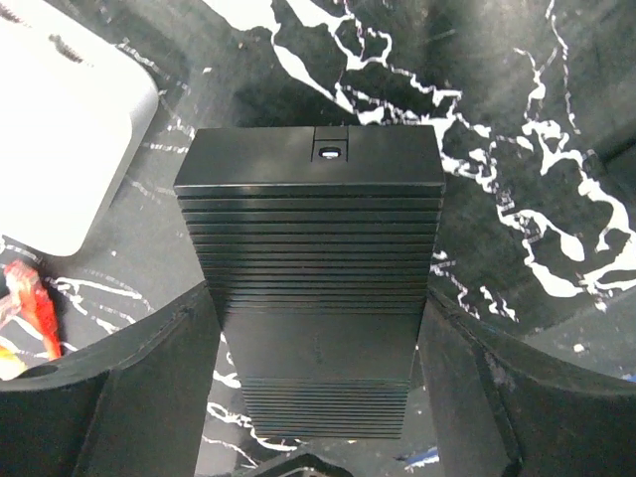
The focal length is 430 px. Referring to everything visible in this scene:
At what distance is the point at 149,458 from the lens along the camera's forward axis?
8.3 cm

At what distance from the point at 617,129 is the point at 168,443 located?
150 mm

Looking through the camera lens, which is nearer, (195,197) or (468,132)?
(195,197)

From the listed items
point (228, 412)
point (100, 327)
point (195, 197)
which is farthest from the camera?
point (228, 412)

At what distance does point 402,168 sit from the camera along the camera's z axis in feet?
0.330

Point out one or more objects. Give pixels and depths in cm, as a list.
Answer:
- flat black ribbed box (314, 230): 11.0 cm
- red connector (29, 303): 18.4 cm
- white-grey rounded box (11, 129): 11.8 cm

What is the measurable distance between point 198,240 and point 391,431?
4.84 inches

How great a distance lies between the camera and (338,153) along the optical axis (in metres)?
0.106

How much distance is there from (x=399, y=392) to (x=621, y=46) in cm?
13.0

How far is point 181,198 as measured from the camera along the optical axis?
0.349ft

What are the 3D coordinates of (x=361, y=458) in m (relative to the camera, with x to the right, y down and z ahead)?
(0.030, 0.151, 0.292)

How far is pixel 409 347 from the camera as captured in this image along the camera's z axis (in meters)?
0.142

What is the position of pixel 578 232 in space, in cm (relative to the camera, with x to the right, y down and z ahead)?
(9.5, -0.2, 15.4)

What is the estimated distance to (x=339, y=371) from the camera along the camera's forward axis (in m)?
0.154

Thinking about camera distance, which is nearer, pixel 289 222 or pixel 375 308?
pixel 289 222

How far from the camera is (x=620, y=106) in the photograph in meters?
0.124

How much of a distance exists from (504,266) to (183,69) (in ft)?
0.441

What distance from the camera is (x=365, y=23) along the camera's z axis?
11.5 cm
